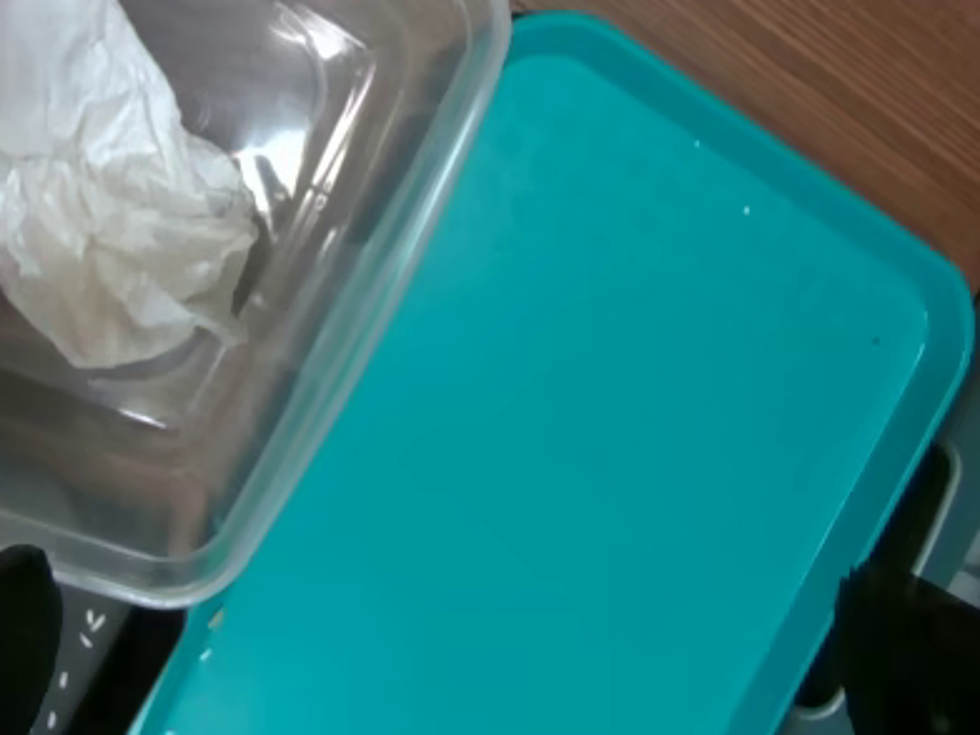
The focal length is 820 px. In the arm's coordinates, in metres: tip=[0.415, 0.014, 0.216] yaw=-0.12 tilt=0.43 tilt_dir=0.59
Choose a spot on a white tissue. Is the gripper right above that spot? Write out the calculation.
White tissue: pixel (38, 154)
Spot straight below the gripper: (250, 290)
Error right in the picture ≈ -0.063 m
Error up in the picture ≈ 0.049 m
Picture right, in the arm's axes = (cos(yaw), sin(yaw)) = (cos(-0.12), sin(-0.12)) = (0.993, -0.120)
Picture up, in the arm's axes = (-sin(yaw), cos(yaw)) = (0.120, 0.993)
Move = error right · picture right + error up · picture up = -0.063 · (0.993, -0.120) + 0.049 · (0.120, 0.993) = (-0.057, 0.056) m
Target = tip + move = (0.415, 0.014) + (-0.057, 0.056) = (0.358, 0.070) m
Length of the move = √((-0.057)² + 0.056²) = 0.080 m
Lined up (within 0.02 m)? 0.080 ≥ 0.02, so no
